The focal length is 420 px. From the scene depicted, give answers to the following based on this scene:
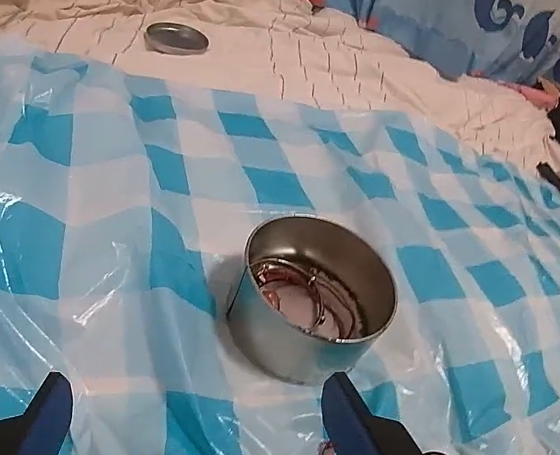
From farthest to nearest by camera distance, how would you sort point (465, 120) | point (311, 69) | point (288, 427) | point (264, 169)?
point (465, 120)
point (311, 69)
point (264, 169)
point (288, 427)

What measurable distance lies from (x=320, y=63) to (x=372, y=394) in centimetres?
58.4

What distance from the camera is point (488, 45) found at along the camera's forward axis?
950 mm

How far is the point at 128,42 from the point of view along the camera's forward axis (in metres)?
0.52

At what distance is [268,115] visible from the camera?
1.513ft

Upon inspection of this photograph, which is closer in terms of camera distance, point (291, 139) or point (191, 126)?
point (191, 126)

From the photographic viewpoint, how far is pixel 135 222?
222 mm

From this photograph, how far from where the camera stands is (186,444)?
0.17m

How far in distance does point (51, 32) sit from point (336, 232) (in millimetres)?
478

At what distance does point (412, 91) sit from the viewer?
72.4 centimetres

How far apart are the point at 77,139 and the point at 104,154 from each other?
0.03 m

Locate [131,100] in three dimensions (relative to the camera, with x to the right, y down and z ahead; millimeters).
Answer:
(-133, -121, 362)

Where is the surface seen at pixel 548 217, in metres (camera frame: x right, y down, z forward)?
(0.459, -0.030, 0.606)

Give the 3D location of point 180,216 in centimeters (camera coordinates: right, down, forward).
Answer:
(-6.7, -0.8, 27.8)

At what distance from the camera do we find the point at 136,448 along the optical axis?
0.16 m

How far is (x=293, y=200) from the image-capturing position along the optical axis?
13.61 inches

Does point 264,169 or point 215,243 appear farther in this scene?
point 264,169

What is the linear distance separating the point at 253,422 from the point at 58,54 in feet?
1.11

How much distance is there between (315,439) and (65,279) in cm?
15.8

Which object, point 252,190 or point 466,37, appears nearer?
point 252,190

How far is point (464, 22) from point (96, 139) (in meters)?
0.95

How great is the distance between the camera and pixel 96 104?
29.3 cm

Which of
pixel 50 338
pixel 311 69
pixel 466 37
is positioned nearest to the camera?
pixel 50 338
